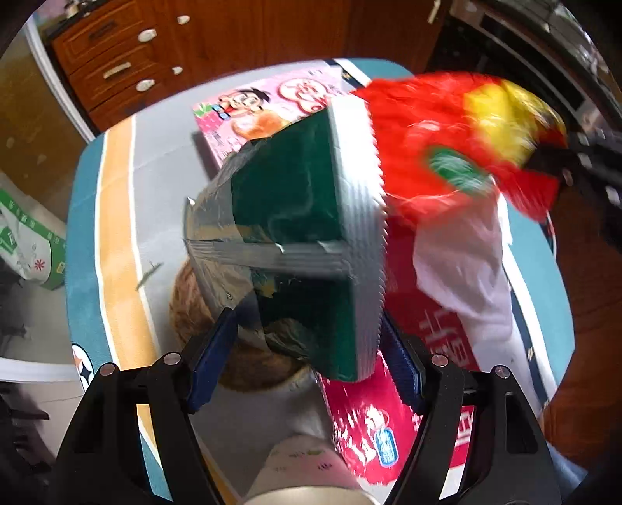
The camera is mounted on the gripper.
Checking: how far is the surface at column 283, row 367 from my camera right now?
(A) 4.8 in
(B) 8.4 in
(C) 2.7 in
(A)
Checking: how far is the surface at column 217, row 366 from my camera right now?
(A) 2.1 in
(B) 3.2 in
(B)
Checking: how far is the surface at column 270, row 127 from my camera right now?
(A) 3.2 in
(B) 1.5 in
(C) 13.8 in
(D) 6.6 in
(D)
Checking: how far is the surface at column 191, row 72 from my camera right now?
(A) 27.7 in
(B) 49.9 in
(A)
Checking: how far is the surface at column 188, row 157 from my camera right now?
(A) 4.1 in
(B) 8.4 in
(B)
